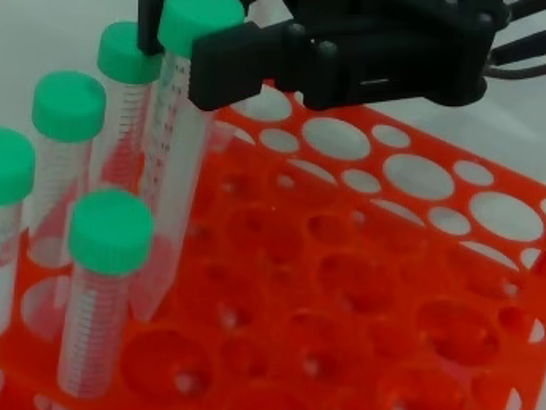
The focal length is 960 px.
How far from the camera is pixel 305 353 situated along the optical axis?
12.03 inches

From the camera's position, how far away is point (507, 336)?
326 mm

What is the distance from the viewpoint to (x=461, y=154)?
1.313ft

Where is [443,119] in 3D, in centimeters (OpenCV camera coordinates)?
(8.3, -4.2, 49.0)

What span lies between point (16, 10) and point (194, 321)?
0.238m

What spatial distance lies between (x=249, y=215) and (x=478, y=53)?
4.82 inches

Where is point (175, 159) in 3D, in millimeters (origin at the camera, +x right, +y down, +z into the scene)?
(-27, -13, 268)

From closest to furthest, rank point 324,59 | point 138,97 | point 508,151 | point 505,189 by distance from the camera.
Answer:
point 324,59, point 138,97, point 505,189, point 508,151

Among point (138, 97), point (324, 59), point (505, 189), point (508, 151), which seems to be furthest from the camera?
point (508, 151)

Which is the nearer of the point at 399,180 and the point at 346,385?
the point at 346,385

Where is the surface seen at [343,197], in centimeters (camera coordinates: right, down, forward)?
(2.6, -0.3, 36.3)

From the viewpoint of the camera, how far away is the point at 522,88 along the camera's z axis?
1.740 feet

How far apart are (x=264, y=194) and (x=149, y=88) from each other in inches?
3.18

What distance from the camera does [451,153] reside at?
0.402 meters

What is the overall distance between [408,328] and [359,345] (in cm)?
1.9

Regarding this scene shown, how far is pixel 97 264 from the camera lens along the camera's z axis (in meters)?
0.223

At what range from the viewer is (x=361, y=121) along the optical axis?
16.27 inches

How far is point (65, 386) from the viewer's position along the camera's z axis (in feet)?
0.858

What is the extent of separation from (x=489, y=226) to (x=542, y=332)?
0.084 m

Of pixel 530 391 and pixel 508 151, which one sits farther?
pixel 508 151

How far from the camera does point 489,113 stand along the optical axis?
1.658 feet

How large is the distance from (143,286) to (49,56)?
194mm
